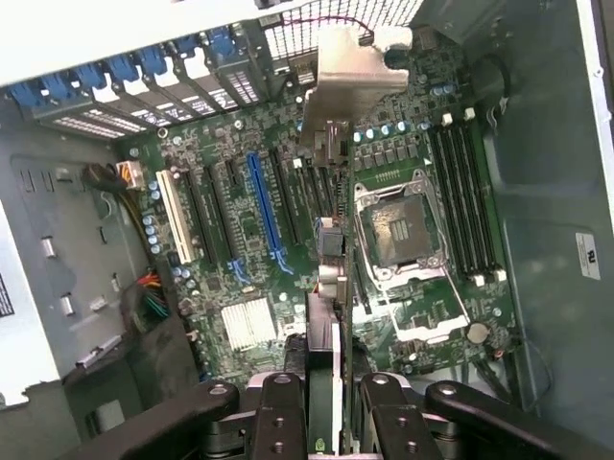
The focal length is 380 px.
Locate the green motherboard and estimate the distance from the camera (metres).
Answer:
(260,287), 0.358 metres

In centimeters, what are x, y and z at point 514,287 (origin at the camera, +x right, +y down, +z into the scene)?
(19.5, 5.0, 35.0)

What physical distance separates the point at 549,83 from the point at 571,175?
58 mm

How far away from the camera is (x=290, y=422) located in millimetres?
83

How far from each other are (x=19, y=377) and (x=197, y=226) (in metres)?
0.175

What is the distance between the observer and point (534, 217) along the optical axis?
0.946 feet

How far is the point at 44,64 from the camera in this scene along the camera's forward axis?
0.193 meters

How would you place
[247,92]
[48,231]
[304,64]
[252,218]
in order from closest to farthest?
[48,231] → [247,92] → [304,64] → [252,218]

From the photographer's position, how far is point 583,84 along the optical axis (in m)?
0.199

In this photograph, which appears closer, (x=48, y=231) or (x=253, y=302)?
(x=48, y=231)

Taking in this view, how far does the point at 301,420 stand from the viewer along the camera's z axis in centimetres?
8.5

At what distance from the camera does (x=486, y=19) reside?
0.247 metres

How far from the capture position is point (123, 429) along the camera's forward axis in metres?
0.081

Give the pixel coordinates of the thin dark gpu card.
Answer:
(329, 287)

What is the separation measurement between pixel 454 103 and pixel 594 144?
15.3cm

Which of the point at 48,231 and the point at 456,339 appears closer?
the point at 48,231

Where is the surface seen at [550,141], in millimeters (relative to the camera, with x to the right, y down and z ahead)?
(159, -61, 244)

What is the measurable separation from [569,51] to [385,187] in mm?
169

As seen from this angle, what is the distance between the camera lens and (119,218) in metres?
0.330
